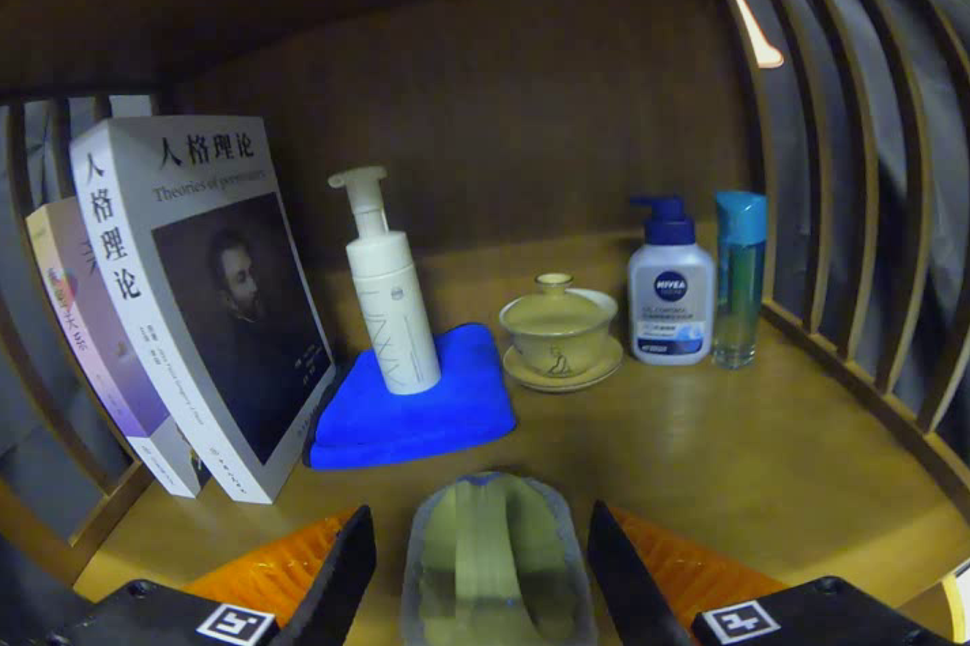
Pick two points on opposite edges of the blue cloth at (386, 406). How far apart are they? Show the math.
True size ~ 13.0 cm
Endpoints: (317, 425), (502, 376)
Size in the image = sqrt((502 - 317)**2 + (425 - 376)**2) = 191 px
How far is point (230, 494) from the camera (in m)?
0.237
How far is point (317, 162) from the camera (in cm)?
33.9
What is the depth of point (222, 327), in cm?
22.5
